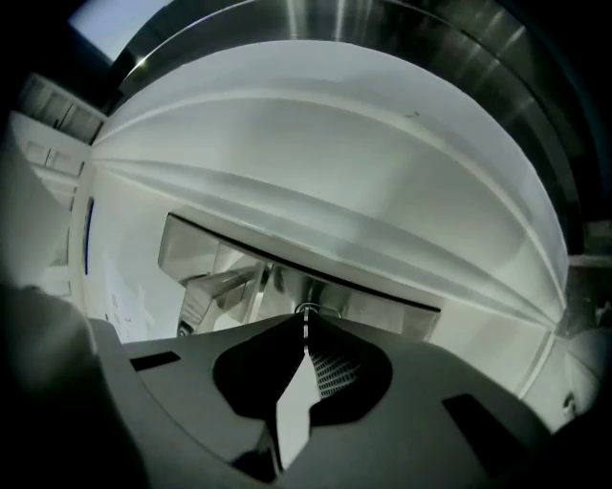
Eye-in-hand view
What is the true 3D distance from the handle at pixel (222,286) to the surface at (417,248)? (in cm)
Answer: Roughly 13.3 cm.
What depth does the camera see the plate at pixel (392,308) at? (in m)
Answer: Approximately 0.110 m.
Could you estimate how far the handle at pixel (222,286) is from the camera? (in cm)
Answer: Roughly 8.4 cm from the viewpoint.
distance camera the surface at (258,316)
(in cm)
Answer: I'd say 11.7 cm.
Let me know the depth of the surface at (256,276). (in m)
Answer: Roughly 0.113 m.
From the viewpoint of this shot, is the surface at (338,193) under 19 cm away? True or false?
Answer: true
